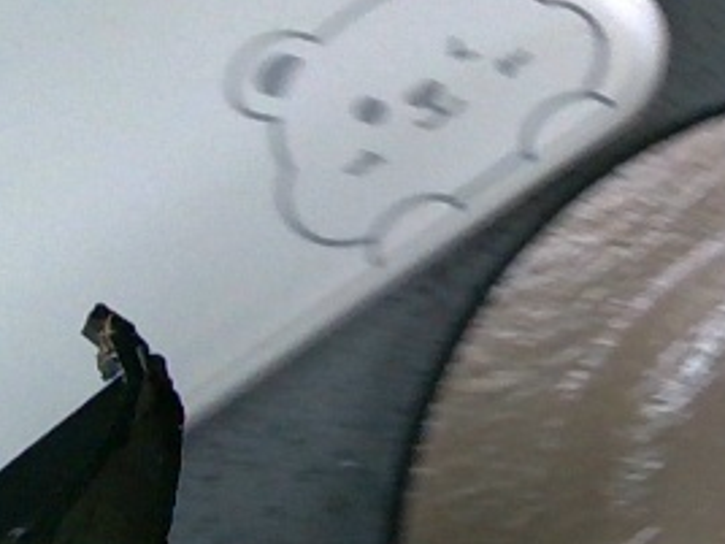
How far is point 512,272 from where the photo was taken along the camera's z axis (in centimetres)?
24.7

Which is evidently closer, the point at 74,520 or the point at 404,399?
the point at 74,520

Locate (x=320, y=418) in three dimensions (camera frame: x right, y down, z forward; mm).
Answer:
(-11, 39, 303)

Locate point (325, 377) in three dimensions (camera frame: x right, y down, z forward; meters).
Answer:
(-0.009, 0.029, 0.308)

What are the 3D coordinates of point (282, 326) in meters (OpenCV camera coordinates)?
(-0.022, 0.015, 0.322)

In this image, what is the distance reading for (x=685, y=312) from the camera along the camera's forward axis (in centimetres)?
24.8

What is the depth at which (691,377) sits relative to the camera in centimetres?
24.7

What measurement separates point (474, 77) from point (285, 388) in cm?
11.0

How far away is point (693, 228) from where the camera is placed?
0.247m

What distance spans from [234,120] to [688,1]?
0.516 ft

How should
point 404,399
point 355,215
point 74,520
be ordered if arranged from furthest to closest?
point 355,215
point 404,399
point 74,520

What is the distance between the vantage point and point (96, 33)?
41.2 cm

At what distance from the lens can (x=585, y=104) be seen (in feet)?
1.033

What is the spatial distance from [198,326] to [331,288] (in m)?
0.045

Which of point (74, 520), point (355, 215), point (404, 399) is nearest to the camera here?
point (74, 520)

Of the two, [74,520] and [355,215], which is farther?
[355,215]

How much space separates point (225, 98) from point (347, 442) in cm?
14.1

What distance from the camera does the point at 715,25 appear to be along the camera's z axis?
31.5 cm

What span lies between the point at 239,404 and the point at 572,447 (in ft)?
0.350

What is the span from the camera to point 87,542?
3.42 inches

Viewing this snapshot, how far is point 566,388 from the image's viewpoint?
244 millimetres
